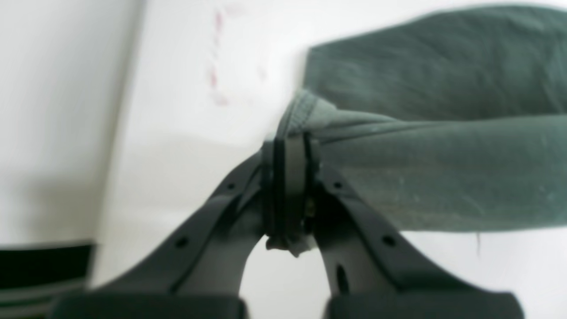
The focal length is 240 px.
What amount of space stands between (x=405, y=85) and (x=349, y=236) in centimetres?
22.1

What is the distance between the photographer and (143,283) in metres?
0.051

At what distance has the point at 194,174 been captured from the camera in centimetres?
32.0

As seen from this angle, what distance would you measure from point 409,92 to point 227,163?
0.221 metres

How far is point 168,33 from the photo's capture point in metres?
0.390

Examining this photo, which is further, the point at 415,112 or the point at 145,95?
the point at 145,95

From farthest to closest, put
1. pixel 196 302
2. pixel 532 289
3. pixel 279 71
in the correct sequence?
pixel 279 71
pixel 532 289
pixel 196 302

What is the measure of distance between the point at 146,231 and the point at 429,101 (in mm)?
373

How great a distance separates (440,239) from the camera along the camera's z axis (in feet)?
0.697

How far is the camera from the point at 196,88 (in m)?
0.346

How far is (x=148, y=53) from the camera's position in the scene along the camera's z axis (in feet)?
1.294

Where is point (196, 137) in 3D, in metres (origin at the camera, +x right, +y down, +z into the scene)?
(-0.126, -0.034, 0.329)

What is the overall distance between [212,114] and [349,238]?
298 millimetres

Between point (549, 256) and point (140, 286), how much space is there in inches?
11.37

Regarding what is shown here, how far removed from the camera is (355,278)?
0.068 m

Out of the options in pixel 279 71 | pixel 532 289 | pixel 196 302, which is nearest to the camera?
pixel 196 302

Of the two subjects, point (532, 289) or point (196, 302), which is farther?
point (532, 289)

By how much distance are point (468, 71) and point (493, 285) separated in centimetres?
19.5

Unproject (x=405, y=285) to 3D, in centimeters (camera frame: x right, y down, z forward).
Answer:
(2.4, 2.5, 5.0)

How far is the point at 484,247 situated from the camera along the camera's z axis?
0.209 metres

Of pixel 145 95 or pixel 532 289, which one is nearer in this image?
pixel 532 289

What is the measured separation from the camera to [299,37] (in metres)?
0.313

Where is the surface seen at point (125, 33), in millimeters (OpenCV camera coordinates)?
(-313, -249, 459)
